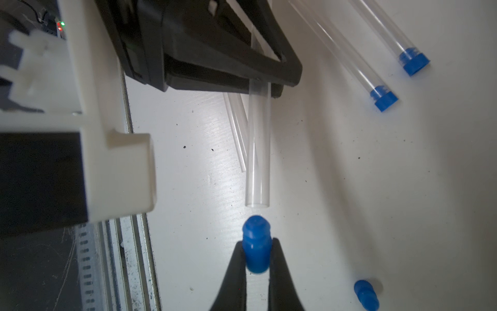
Starting at the test tube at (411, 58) in the picture, which horizontal direction leads away from the blue stopper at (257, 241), left or right? Format: JSON
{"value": "right"}
To reach the test tube from the image centre, should the gripper move towards or away from the image's right edge? Format: JSON
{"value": "towards"}
Using the usual image convention with the origin at the top-left corner, which has a smaller row index: the test tube or the blue stopper? Format: JSON
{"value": "the test tube"}
